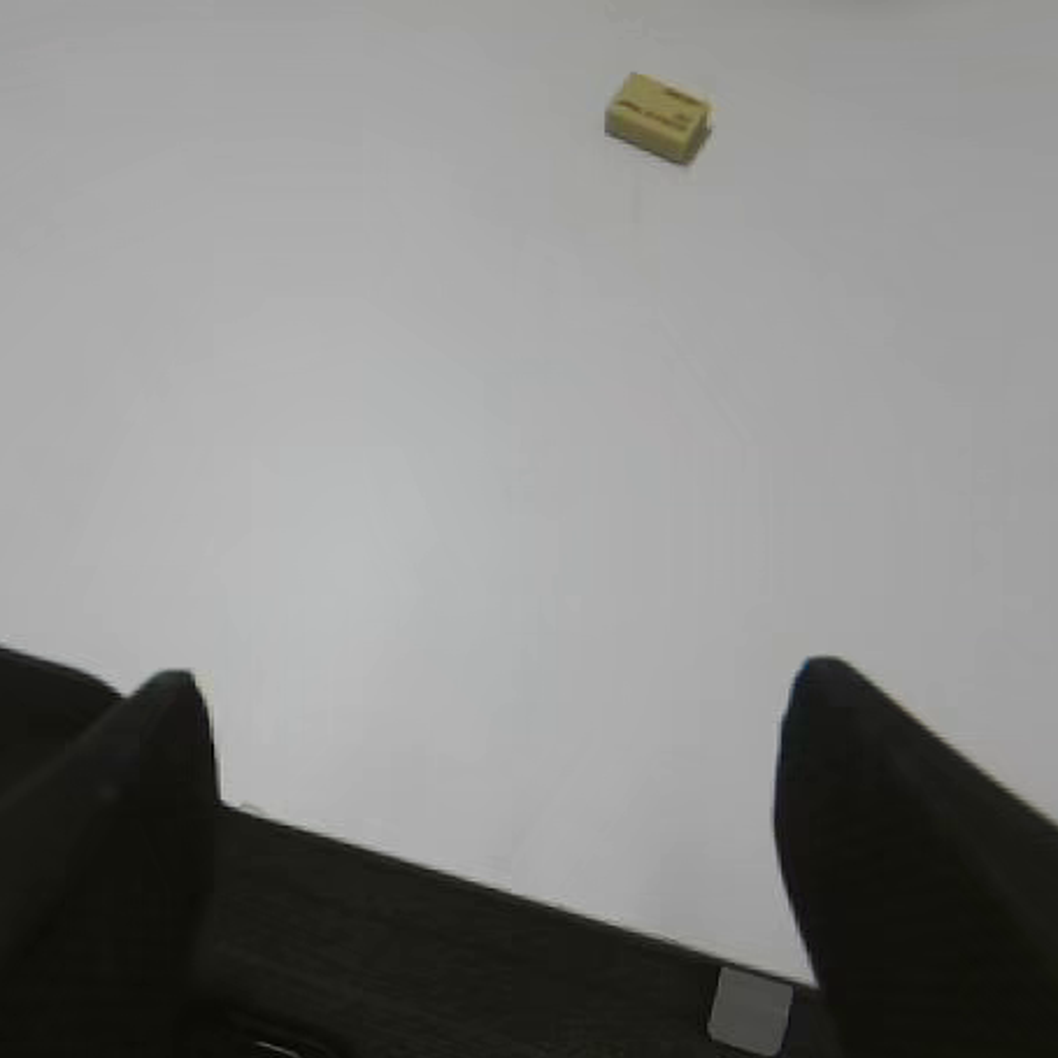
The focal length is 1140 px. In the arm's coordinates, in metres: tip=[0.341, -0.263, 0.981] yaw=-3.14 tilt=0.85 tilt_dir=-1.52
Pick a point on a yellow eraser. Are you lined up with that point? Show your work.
Yellow eraser: pixel (659, 117)
Spot straight below the gripper: (537, 919)
Error right in the picture ≈ 0.048 m
Error up in the picture ≈ 0.262 m
Picture right, in the arm's axes = (cos(yaw), sin(yaw)) = (cos(-3.14), sin(-3.14)) = (-1.000, -0.002)
Picture up, in the arm's axes = (-sin(yaw), cos(yaw)) = (0.002, -1.000)
Move = error right × picture right + error up × picture up = 0.048 × (-1.000, -0.002) + 0.262 × (0.002, -1.000) = (-0.047, -0.262) m
Goal = tip + move = (0.341, -0.263) + (-0.047, -0.262) = (0.294, -0.525) m
Length of the move = √((-0.047)² + (-0.262)²) = 0.266 m
Lined up (within 0.02 m)? 0.266 ≥ 0.02, so no
